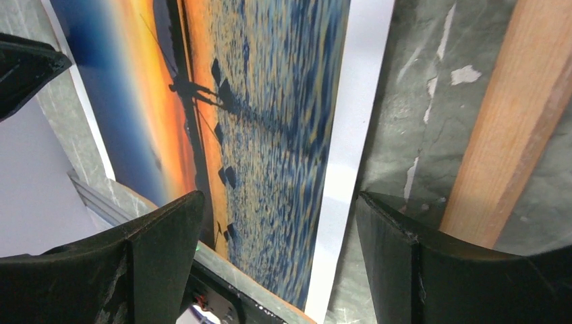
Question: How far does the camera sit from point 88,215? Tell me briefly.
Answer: 0.552 meters or so.

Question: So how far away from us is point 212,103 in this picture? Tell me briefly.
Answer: 0.186 meters, roughly.

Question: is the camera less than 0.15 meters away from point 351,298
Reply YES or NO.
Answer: NO.

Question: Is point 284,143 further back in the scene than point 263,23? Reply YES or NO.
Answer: YES.

